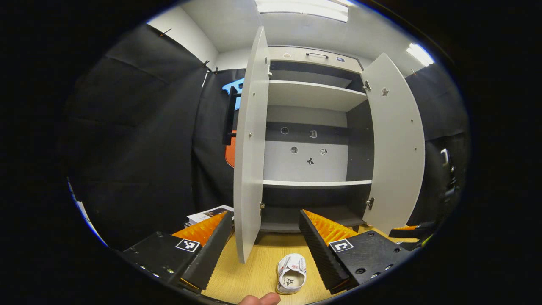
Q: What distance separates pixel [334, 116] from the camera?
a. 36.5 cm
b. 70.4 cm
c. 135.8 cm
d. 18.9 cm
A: b
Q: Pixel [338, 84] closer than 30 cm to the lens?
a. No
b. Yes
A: a
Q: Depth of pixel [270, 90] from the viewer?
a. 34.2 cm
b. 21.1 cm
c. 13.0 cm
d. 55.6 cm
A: d
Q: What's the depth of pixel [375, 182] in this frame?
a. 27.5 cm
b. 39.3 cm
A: b
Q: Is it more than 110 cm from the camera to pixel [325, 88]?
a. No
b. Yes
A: a
